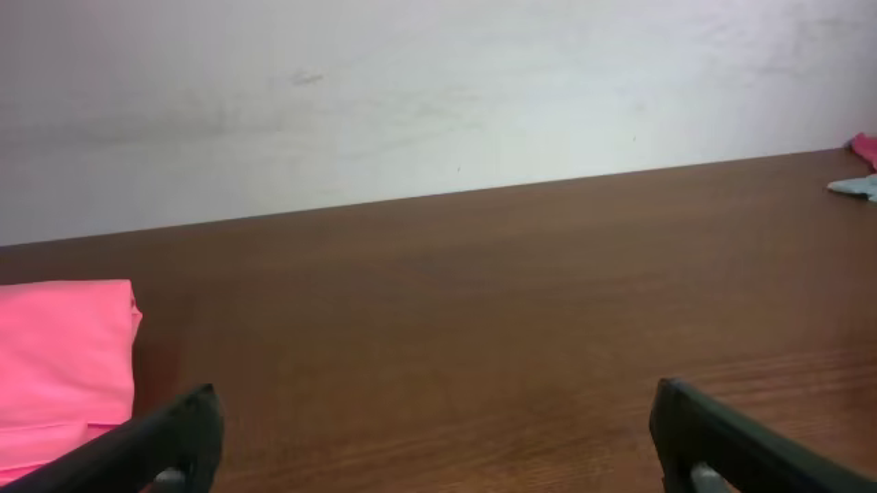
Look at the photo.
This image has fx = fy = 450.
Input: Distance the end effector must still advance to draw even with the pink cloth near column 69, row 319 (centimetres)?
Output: The gripper's remaining advance to be level with the pink cloth near column 69, row 319 is 19.4 centimetres.
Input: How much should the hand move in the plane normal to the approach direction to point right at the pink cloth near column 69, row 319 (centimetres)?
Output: The sideways and vertical offset from the gripper's axis to the pink cloth near column 69, row 319 is 27.1 centimetres left and 11.7 centimetres down.
